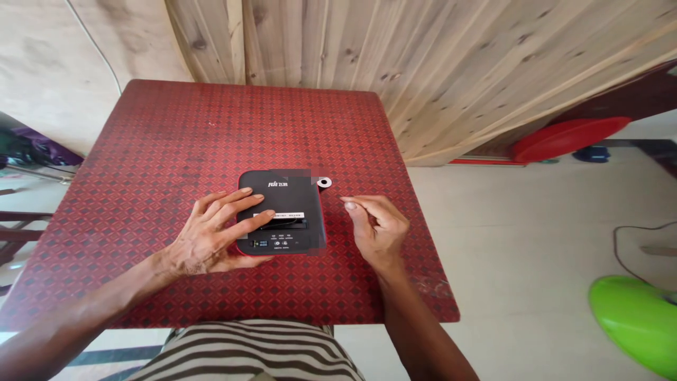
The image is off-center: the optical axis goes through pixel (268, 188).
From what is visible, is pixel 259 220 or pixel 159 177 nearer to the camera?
pixel 259 220

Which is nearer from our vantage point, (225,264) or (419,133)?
(225,264)

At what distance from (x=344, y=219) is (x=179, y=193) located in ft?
1.023

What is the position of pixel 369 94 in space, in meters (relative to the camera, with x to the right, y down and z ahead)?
(0.298, -0.368, 0.503)

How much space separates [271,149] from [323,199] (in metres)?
0.193

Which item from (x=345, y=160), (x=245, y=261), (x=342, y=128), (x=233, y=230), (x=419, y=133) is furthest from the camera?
(x=419, y=133)

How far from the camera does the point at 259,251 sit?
0.217 meters

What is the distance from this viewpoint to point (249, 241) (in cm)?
21.9

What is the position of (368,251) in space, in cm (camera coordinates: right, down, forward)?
(14.2, 12.0, 24.3)

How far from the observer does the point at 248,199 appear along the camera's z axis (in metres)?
0.223

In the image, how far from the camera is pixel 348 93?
495 mm

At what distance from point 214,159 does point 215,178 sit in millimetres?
59

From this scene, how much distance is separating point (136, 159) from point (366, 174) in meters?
0.517

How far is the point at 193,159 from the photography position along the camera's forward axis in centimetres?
38.0

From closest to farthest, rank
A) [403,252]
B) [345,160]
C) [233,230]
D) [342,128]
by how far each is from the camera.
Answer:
[233,230] → [403,252] → [345,160] → [342,128]

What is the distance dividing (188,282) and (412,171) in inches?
67.88

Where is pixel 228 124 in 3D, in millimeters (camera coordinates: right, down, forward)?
(-101, -212, 426)

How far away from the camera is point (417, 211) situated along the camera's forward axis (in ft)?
1.193

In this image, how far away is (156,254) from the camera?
0.221 meters

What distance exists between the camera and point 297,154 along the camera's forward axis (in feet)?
1.314

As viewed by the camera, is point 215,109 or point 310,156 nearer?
point 310,156

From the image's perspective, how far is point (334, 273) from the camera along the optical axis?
300 millimetres

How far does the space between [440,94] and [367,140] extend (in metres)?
0.599
